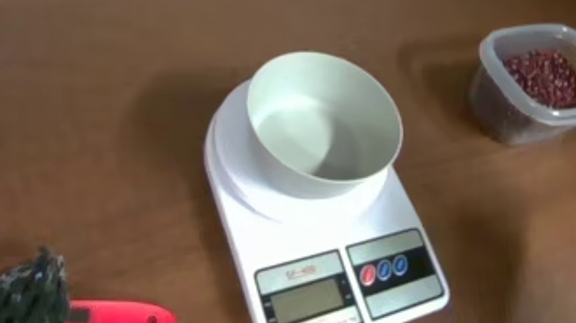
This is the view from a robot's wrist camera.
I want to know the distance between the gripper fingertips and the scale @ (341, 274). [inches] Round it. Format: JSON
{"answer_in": 13}
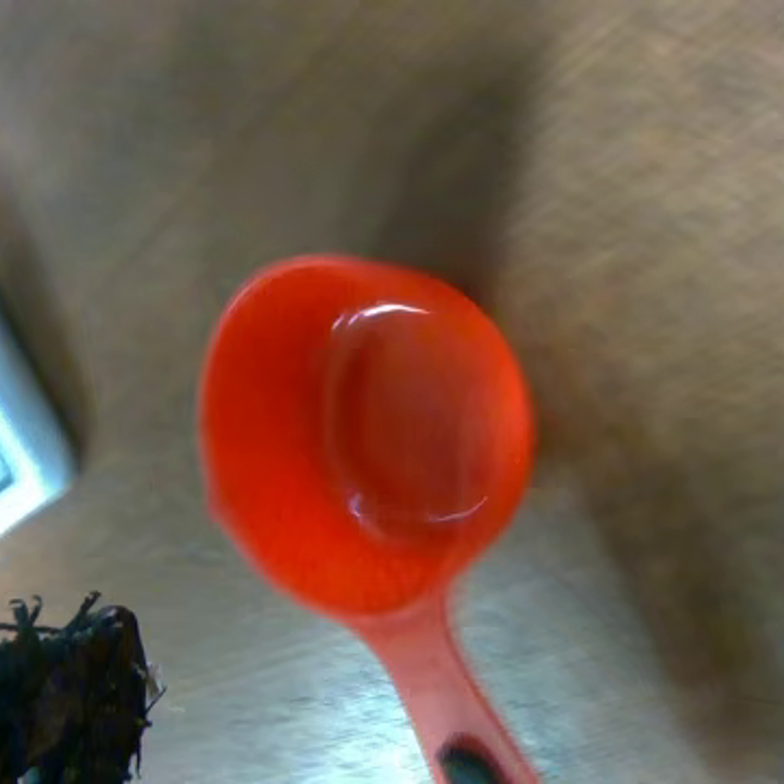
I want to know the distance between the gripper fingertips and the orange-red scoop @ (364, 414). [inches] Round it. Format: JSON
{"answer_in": 2}
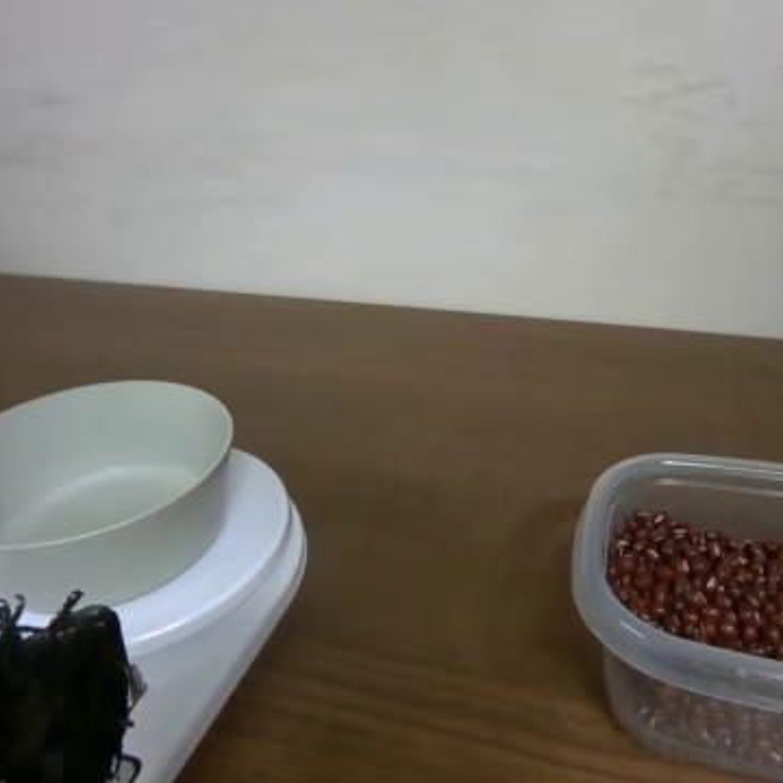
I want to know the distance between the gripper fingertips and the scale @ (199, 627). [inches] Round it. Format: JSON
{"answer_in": 9}
